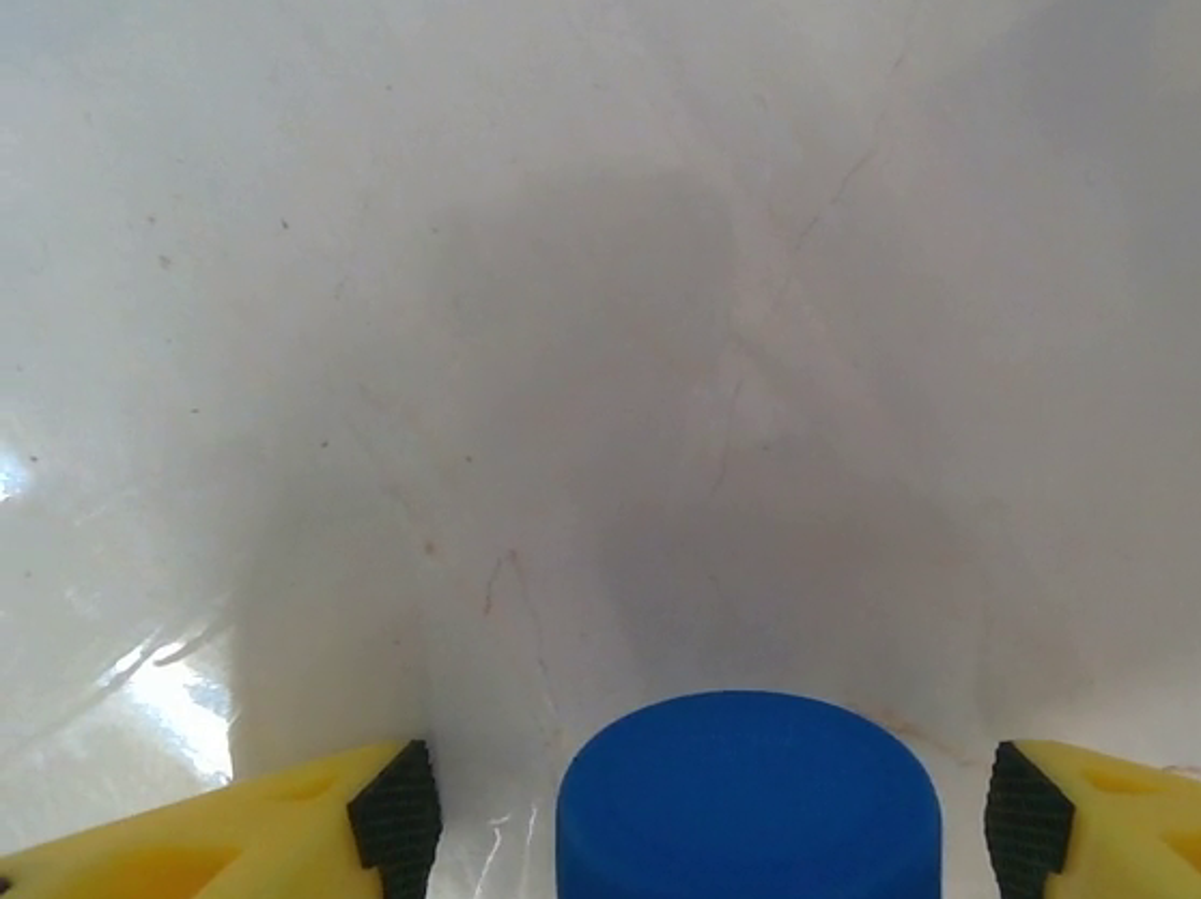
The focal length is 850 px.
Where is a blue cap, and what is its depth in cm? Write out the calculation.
Location: (747, 831)
Edges: (556, 836), (939, 836)
Apparent size = 939 - 556 = 383 px
True size ≈ 2.7 cm
Depth = focal length · true size / apparent size = 850 · 2.7 / 383 = 6.0 cm
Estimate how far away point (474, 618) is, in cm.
8.9
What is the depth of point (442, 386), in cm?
8.3
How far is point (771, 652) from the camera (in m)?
0.094
